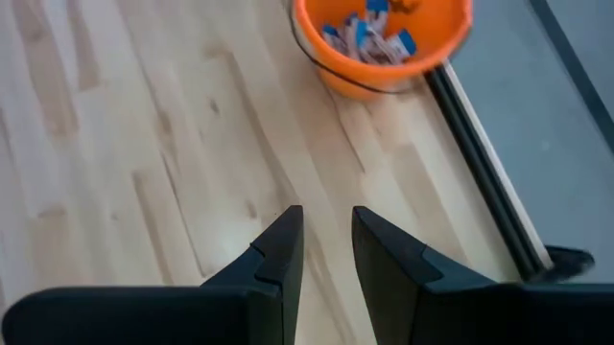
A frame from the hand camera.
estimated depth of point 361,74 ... 0.286 m
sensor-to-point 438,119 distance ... 0.411 m
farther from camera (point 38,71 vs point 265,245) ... point 38,71
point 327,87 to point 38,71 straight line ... 0.388 m
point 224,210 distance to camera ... 0.387 m
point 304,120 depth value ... 0.408 m
